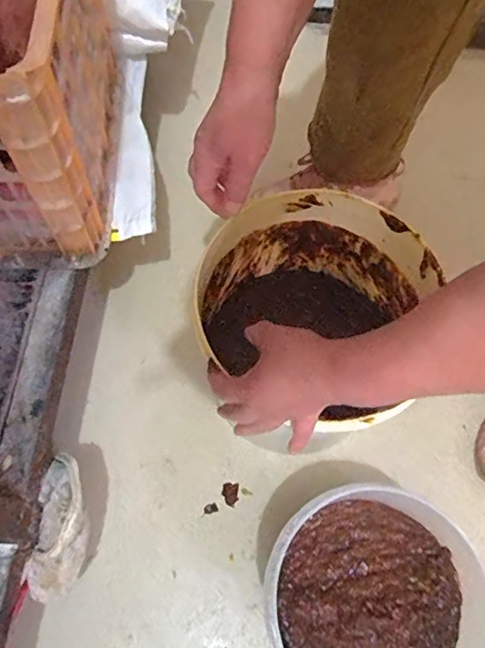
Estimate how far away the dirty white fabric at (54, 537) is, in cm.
53.8
